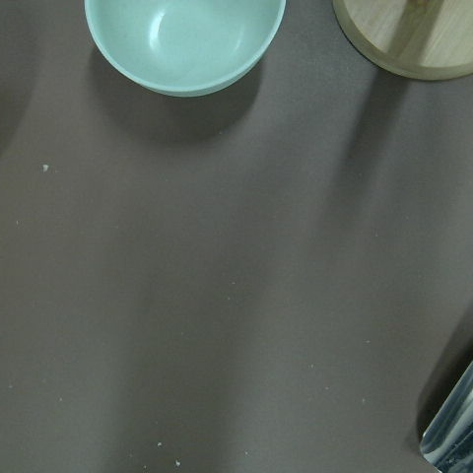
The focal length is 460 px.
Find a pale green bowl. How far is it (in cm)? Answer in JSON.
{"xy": [183, 48], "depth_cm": 35.1}
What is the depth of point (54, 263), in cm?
35.6
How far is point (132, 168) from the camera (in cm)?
35.6
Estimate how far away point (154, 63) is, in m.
0.347
